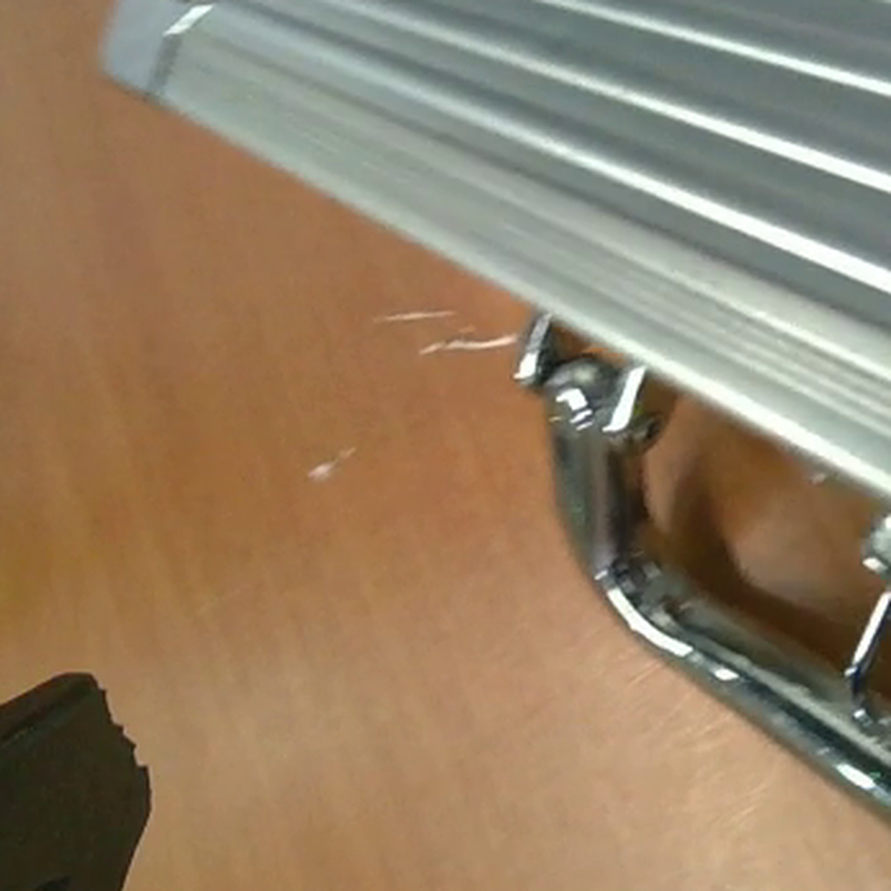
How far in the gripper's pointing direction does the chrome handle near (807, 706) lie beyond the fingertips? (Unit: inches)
0.6 inches.
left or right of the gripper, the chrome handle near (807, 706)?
Right.
